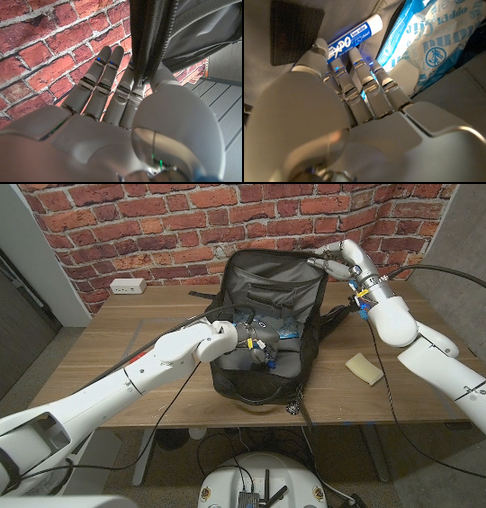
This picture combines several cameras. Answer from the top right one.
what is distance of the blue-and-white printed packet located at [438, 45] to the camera about 6.9 in
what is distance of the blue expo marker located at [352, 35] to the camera about 5.2 in
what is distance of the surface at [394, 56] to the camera about 7.3 in
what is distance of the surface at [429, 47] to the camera about 7.2 in
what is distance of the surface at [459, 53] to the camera about 7.1 in
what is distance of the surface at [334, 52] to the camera about 5.1 in
